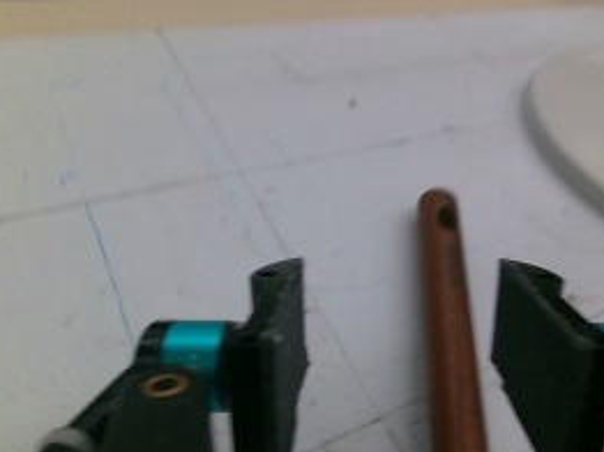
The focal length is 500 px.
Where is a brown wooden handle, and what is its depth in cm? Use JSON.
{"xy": [459, 443], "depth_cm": 14.7}
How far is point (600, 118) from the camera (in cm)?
30.4
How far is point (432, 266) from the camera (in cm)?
19.6
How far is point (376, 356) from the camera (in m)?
0.182
